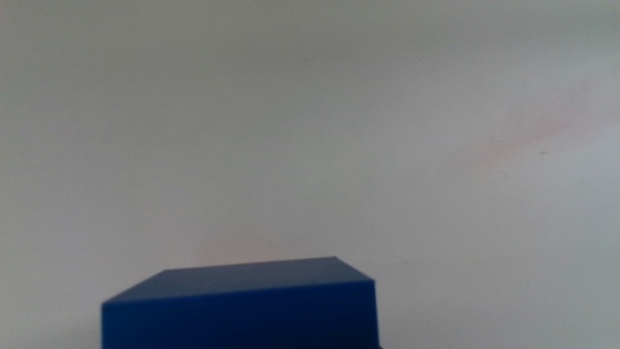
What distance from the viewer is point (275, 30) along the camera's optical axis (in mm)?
236

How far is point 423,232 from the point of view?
22.8 cm

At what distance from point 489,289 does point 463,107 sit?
0.312 feet

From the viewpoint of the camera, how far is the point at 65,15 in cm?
24.0

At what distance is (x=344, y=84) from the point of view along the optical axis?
0.763 ft

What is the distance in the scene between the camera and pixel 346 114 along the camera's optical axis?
23.2 cm

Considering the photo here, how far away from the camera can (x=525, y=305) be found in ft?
0.74

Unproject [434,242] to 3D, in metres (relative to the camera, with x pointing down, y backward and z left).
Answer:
(0.035, -0.228, -0.065)

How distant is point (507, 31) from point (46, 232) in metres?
0.26

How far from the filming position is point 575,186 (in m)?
0.23

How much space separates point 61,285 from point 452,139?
218 mm

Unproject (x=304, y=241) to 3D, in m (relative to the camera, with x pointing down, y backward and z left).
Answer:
(0.035, -0.230, 0.002)

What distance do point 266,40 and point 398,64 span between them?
2.80 inches

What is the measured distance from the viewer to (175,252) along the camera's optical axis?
0.23m
